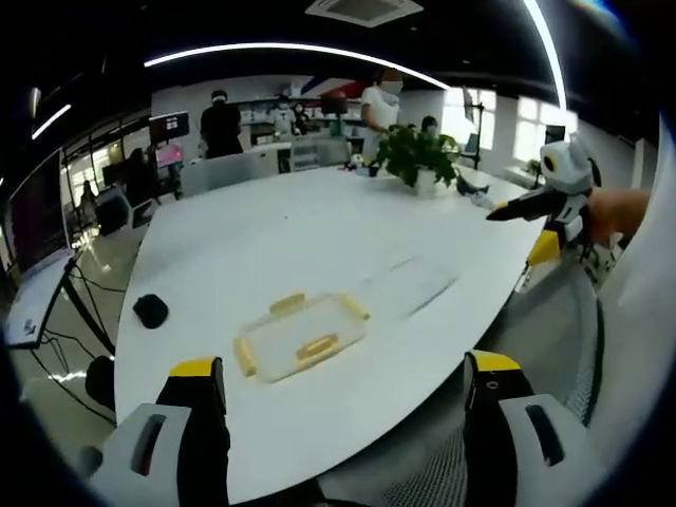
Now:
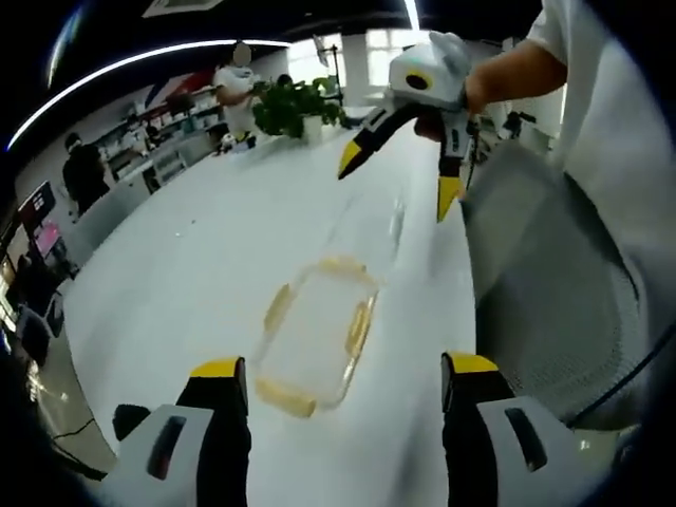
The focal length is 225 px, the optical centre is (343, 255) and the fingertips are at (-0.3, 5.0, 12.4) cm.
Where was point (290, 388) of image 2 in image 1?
[250, 352]
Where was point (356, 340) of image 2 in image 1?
[310, 355]
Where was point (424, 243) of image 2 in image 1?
[429, 328]
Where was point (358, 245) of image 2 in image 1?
[377, 299]
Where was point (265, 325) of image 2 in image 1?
[270, 310]
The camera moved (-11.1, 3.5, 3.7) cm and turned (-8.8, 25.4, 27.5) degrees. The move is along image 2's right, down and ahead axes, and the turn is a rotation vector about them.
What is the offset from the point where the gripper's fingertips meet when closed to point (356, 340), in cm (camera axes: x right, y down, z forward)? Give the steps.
Same point in image 1: (310, 355)
Lens distortion: small
Without the rotation = (310, 355) rotated by (8.8, -25.4, -27.5) degrees = (253, 355)
Parallax in x = 253 - 356 = -103 px
Pixels from centre = 253 - 343 = -90 px
Depth = (focal length * move right - pixels from centre * move ahead) / parallax = (225 * (-11.1) - (-90) * 3.7) / (-103) = (-2497.5 - (-333)) / (-103) = -2164.5 / (-103) = 21.0 cm
Right of the camera: about 1.3 cm
Down from the camera: about 8.5 cm
Offset = (right, down, depth) - fingertips = (1.3, 8.5, 21.0) - (-0.3, 5.0, 12.4) = (1.6, 3.5, 8.6) cm
Would closing now pinch that exact spot? no
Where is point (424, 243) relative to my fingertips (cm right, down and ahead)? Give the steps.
Same point in image 1: (429, 328)
Lens distortion: too large to triangulate
Depth by eye: about 33.6 cm
Right of the camera: about 12.6 cm
Down from the camera: about -1.8 cm
Offset = (right, down, depth) - fingertips = (12.6, -1.8, 33.6) - (-0.3, 5.0, 12.4) = (12.9, -6.8, 21.2) cm
Would closing now pinch that exact spot? no
